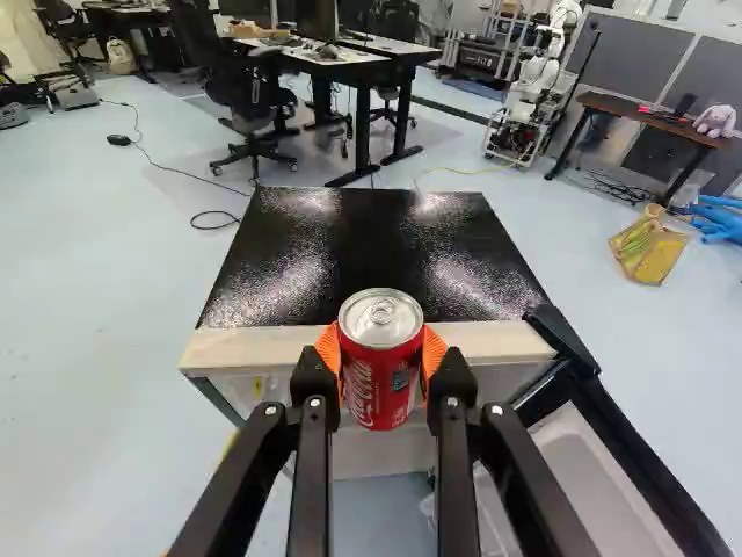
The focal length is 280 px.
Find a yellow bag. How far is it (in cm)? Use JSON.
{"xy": [650, 250], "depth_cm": 158.9}
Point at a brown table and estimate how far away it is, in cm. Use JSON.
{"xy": [638, 113], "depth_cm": 205.8}
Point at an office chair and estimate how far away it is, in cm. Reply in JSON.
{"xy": [245, 103], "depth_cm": 169.3}
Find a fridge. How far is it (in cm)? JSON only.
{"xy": [267, 345], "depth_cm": 31.5}
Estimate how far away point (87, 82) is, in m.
2.886
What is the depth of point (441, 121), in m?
3.467
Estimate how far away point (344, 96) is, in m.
3.773
